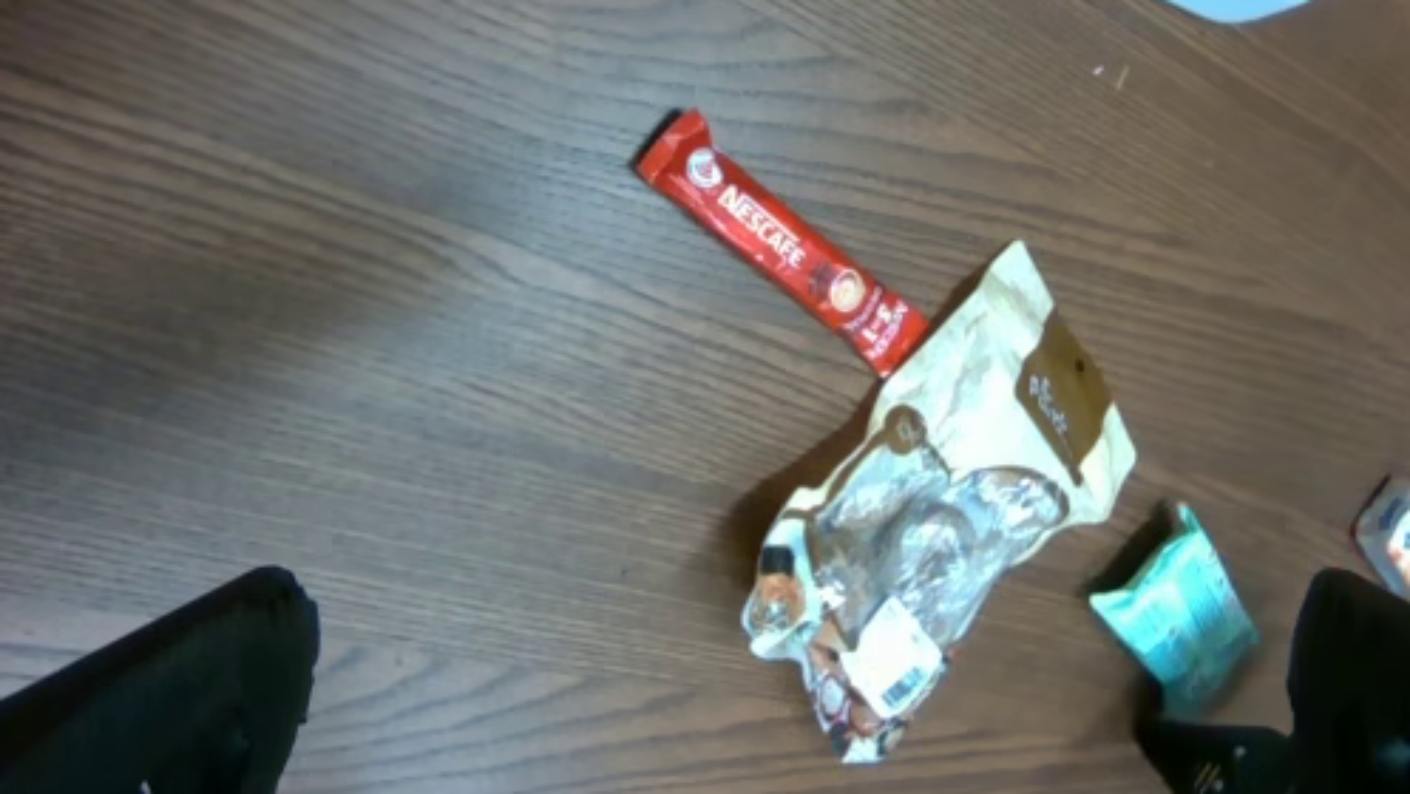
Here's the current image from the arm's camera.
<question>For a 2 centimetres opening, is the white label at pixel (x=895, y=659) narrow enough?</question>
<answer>no</answer>
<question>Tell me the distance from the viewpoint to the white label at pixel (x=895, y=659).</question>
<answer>around 41.7 centimetres</answer>
